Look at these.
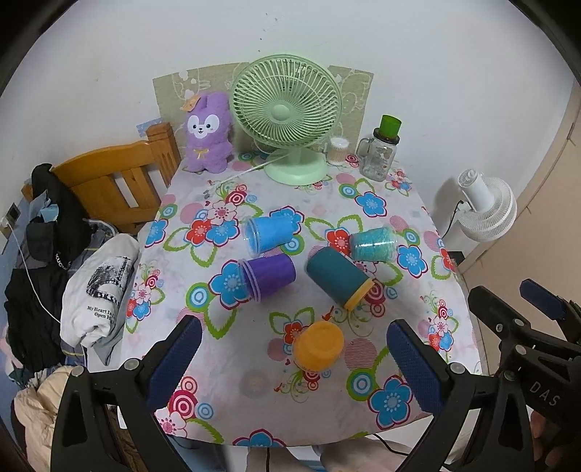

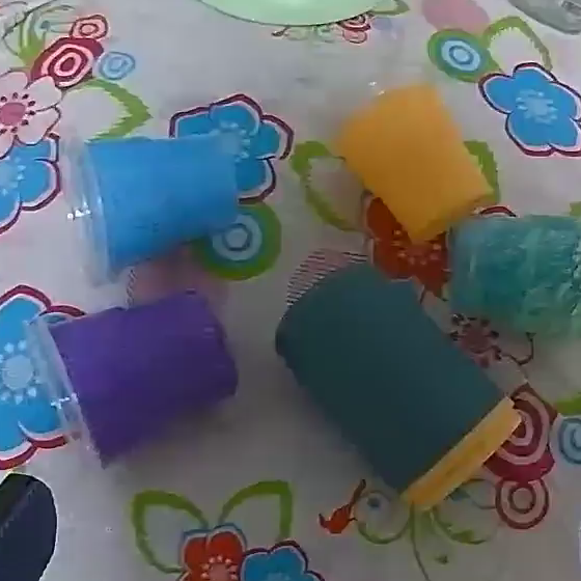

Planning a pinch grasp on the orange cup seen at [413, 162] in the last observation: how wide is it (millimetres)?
61 millimetres.

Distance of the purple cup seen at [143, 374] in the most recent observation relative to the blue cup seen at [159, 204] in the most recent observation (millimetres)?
87 millimetres.

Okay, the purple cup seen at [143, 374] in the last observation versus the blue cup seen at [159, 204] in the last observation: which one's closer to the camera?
The purple cup.

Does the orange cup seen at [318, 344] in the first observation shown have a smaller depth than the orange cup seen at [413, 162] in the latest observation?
Yes.

